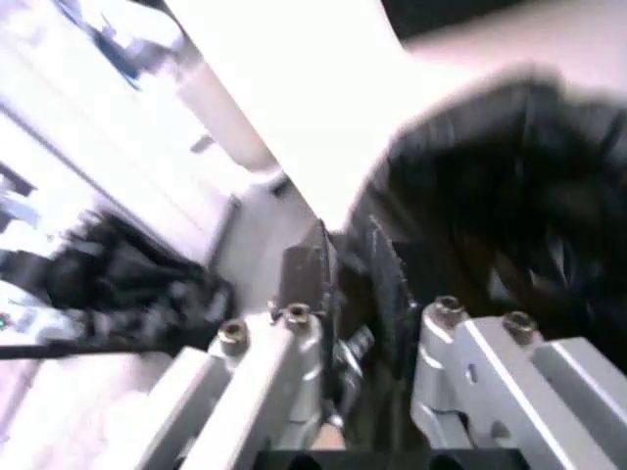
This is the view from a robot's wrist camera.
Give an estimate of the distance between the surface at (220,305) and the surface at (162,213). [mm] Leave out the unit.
395
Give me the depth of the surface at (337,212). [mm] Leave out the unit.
885
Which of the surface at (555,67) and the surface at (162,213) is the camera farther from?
surface at (162,213)
